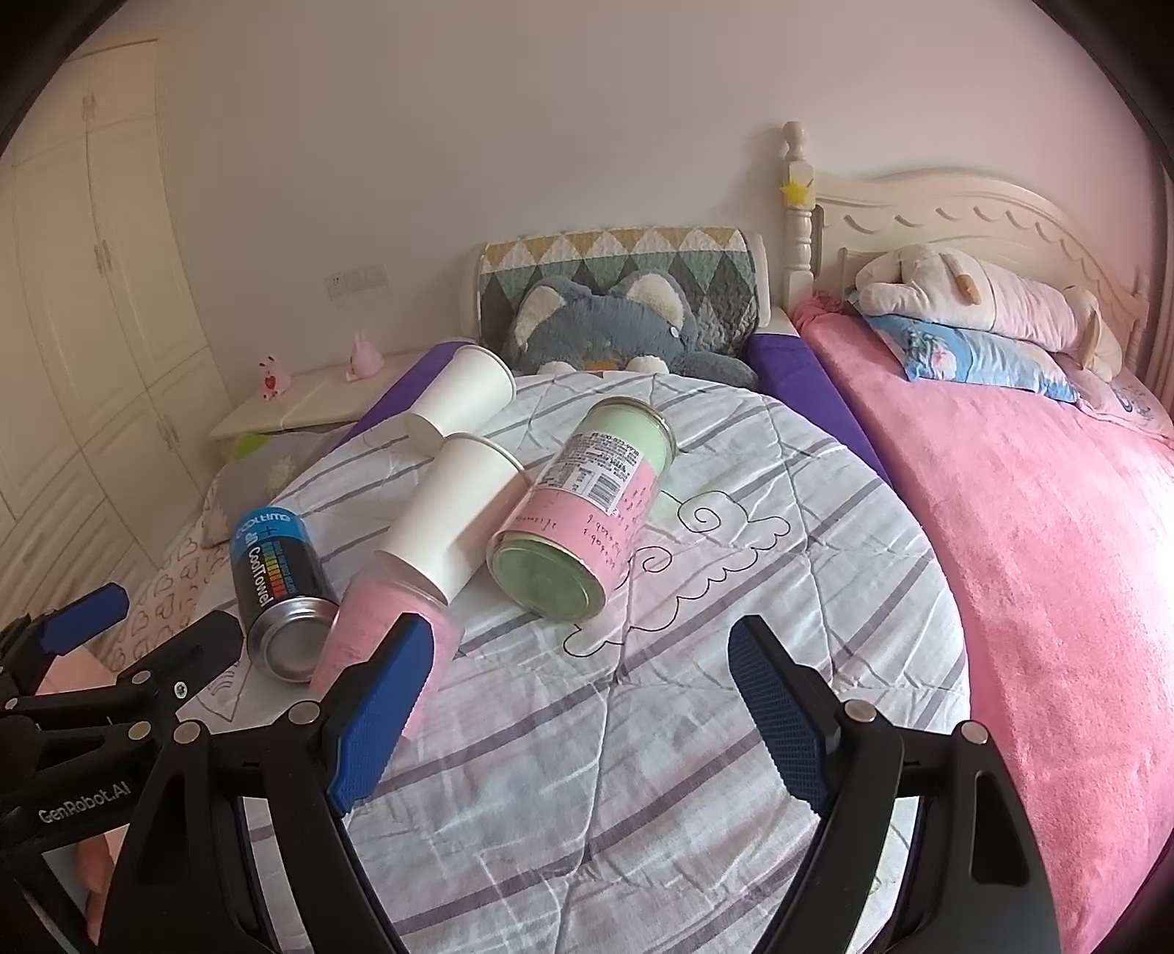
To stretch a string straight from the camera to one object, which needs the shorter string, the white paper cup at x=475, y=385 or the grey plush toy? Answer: the white paper cup
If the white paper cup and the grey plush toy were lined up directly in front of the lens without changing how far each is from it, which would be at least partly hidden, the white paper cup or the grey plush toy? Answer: the grey plush toy
